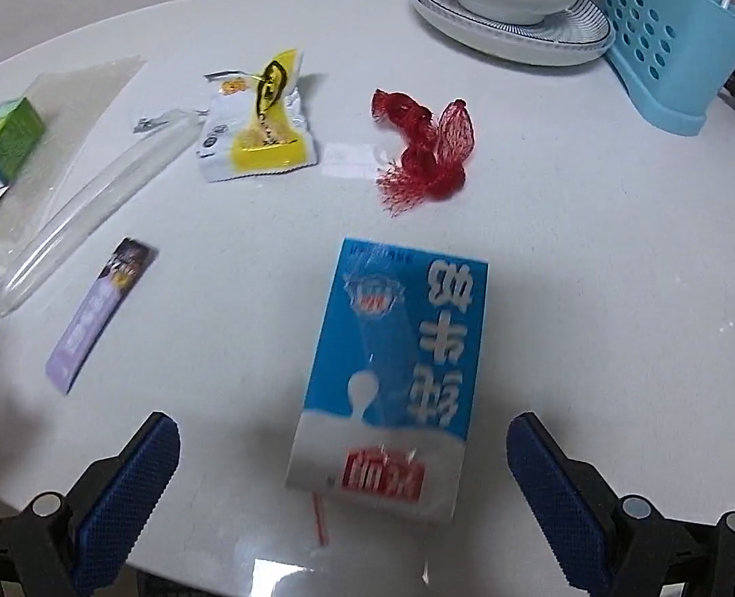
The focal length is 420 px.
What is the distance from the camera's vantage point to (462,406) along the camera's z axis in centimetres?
14.8

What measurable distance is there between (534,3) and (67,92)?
449mm

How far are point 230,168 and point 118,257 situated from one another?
0.088 m

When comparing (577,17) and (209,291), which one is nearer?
(209,291)

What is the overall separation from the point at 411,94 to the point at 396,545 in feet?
0.925

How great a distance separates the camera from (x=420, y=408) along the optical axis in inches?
5.87

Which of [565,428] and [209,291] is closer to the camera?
[565,428]

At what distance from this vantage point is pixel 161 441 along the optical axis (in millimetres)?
92

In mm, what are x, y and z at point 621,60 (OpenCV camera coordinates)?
(230, -212, 276)

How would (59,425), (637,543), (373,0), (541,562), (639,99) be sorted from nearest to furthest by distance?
(637,543)
(541,562)
(59,425)
(639,99)
(373,0)

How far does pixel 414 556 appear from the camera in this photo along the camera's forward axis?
161 millimetres

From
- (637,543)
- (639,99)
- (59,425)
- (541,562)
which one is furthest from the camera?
(639,99)

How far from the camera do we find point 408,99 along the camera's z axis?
0.775ft

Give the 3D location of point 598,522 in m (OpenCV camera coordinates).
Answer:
(0.046, 0.043, 0.064)

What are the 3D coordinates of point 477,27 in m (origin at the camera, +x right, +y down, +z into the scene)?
(0.084, -0.201, 0.255)

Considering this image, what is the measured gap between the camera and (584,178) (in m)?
0.243

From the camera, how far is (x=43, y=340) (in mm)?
206

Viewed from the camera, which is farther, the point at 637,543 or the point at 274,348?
the point at 274,348

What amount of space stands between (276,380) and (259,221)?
0.094m

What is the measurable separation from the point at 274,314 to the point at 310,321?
0.019 meters

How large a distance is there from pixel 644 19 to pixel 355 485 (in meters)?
0.388

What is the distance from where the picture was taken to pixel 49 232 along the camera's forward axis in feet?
0.781

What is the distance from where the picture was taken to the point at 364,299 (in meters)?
0.167
